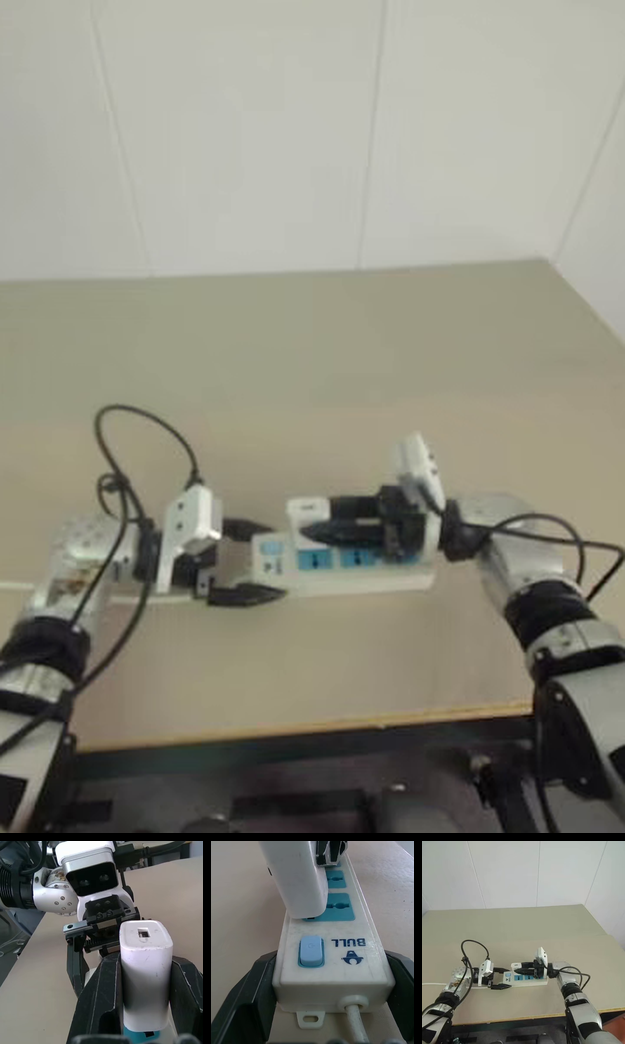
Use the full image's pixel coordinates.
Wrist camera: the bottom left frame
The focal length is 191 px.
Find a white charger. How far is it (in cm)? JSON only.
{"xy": [146, 971], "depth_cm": 7.9}
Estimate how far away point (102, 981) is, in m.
0.068
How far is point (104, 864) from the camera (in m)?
0.154
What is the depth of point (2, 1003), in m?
0.207
